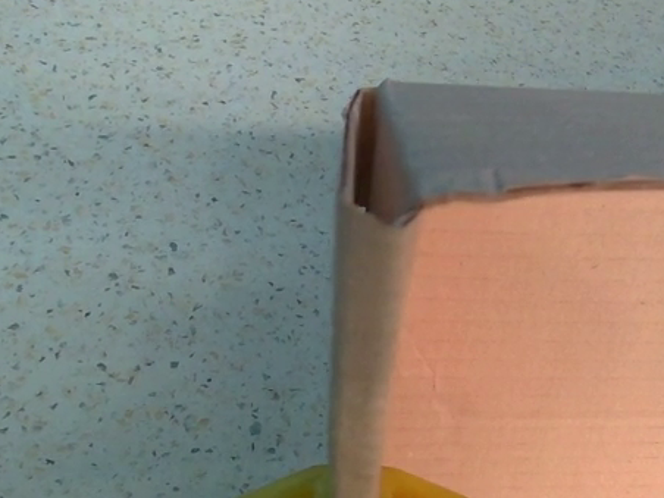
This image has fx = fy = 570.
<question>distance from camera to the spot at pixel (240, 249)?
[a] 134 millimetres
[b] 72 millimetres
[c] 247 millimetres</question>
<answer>c</answer>
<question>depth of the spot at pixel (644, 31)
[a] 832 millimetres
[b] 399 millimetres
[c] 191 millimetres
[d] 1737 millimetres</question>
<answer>b</answer>
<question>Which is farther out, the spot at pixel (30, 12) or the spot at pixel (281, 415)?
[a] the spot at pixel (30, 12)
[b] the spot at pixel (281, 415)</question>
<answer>a</answer>
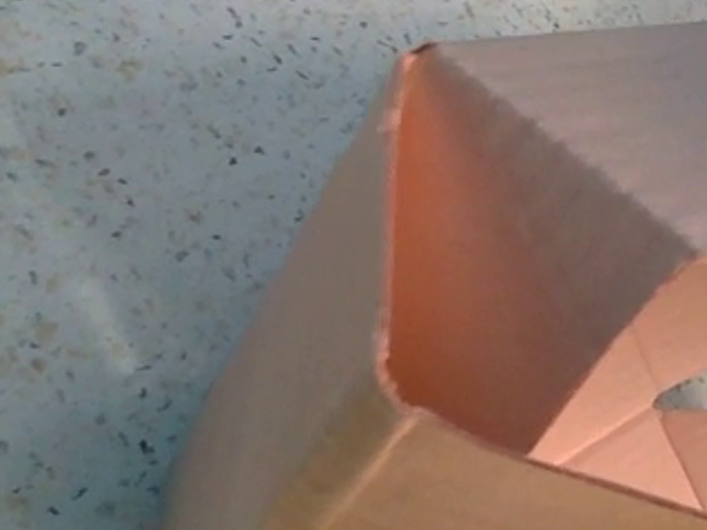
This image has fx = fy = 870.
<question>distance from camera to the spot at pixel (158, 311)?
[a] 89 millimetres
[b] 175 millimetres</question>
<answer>b</answer>
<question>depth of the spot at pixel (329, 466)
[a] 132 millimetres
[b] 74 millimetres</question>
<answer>b</answer>
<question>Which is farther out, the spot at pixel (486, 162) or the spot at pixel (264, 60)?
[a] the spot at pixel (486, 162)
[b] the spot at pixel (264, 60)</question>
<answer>b</answer>
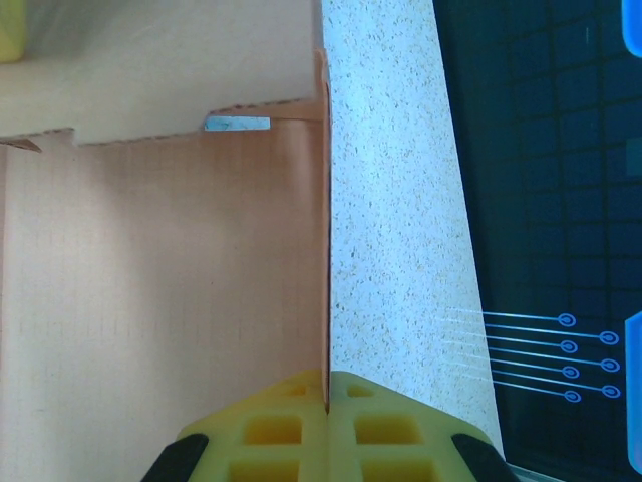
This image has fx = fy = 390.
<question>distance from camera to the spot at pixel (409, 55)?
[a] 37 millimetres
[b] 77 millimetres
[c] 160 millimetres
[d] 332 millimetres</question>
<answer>d</answer>
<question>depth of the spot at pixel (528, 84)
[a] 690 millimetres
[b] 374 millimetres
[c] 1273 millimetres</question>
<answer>b</answer>
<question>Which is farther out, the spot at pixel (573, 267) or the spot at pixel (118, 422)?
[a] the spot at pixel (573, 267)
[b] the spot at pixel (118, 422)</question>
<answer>a</answer>
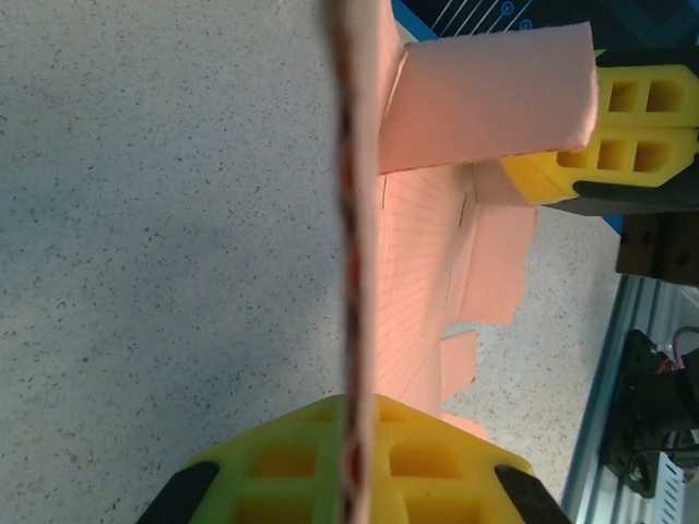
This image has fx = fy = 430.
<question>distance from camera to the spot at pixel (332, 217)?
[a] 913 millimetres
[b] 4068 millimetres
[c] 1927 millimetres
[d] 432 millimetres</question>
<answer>d</answer>
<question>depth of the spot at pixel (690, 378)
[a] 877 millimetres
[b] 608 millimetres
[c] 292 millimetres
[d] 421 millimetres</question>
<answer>d</answer>
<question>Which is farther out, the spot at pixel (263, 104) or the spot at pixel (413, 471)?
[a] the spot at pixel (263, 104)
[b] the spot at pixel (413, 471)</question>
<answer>a</answer>
